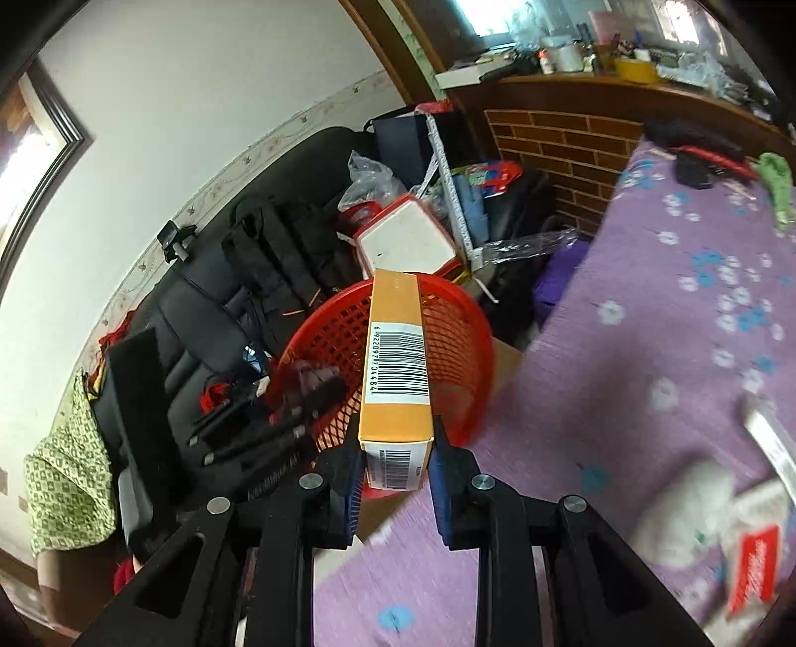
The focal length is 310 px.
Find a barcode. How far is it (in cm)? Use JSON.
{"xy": [396, 360], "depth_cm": 11.5}
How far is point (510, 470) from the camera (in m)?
0.18
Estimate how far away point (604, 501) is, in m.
0.14
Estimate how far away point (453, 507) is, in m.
0.07
